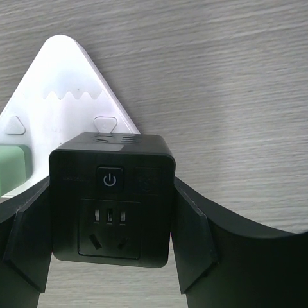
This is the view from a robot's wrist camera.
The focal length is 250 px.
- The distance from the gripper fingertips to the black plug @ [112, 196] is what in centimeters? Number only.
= 3.4
